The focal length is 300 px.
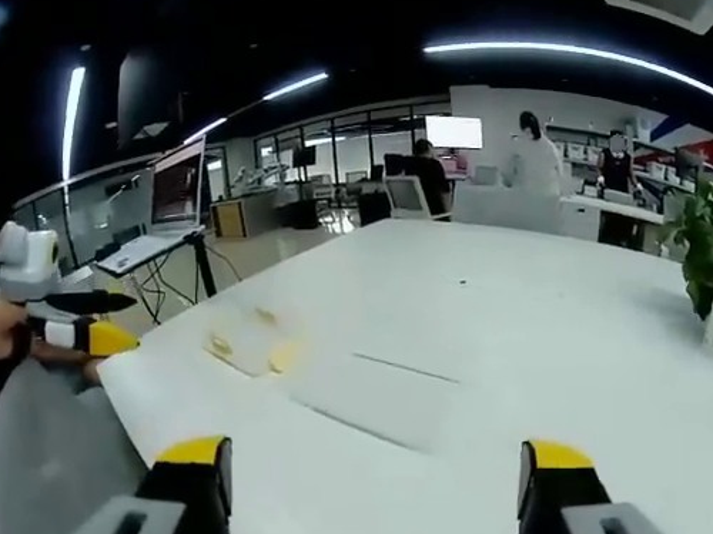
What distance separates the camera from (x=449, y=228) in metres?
1.079

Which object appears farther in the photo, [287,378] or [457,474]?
[287,378]

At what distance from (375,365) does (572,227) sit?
2.599 m

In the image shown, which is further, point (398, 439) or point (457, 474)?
point (398, 439)

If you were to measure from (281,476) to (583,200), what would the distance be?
3.169m

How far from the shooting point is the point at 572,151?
11.388ft

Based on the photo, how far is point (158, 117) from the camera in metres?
3.771

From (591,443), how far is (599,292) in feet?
1.407

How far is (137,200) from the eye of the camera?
459.3 cm

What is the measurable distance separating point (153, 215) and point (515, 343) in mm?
1015

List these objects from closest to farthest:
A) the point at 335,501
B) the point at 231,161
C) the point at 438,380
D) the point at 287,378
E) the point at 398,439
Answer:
the point at 335,501
the point at 398,439
the point at 438,380
the point at 287,378
the point at 231,161

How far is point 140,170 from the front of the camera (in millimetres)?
4521

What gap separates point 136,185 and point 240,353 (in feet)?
19.912

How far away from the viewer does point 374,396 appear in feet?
1.024

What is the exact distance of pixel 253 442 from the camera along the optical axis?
0.842 ft

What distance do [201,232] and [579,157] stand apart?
4.917 meters

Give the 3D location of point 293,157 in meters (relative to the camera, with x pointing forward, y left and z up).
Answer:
(4.688, 1.057, 1.834)

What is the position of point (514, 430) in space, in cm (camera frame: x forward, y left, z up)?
(23.4, -15.5, -15.9)

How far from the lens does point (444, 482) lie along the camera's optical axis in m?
0.197

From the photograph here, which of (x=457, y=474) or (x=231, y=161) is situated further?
(x=231, y=161)

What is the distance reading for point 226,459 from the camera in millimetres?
85

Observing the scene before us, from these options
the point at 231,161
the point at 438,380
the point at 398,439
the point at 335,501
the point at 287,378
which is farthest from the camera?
the point at 231,161

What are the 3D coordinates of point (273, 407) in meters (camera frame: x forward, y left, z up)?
(0.305, 0.097, -0.158)
